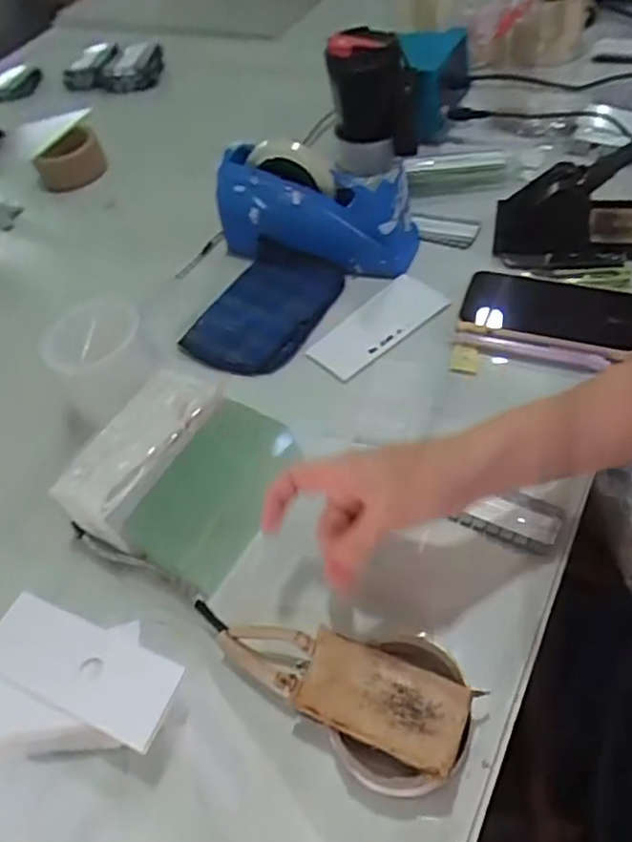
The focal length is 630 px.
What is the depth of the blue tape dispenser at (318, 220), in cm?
64.3
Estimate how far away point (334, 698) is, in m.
0.384
